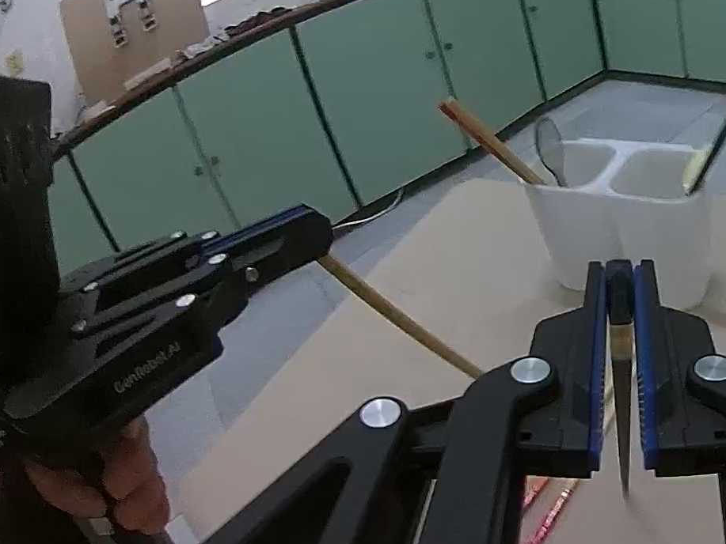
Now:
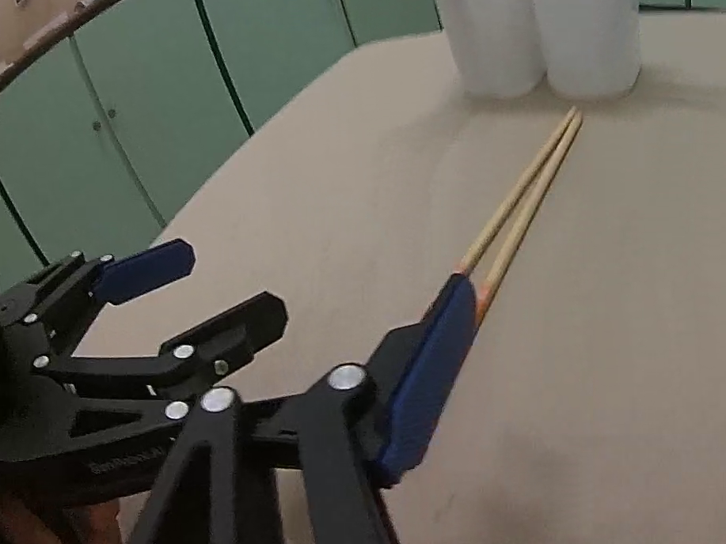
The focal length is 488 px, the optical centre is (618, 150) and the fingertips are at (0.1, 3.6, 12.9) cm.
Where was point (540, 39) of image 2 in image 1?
[625, 256]
